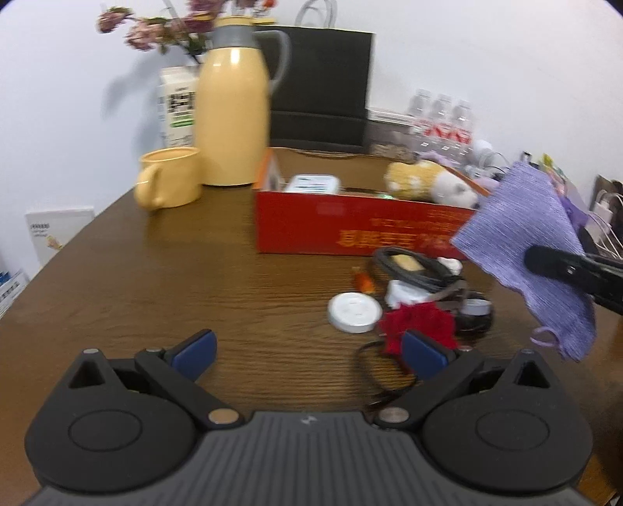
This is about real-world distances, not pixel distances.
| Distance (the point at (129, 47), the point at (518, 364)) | 0.924 metres. |
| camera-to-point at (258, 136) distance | 0.462 metres. |
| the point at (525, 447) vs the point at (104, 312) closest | The point at (525, 447). |
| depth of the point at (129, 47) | 0.504 metres. |
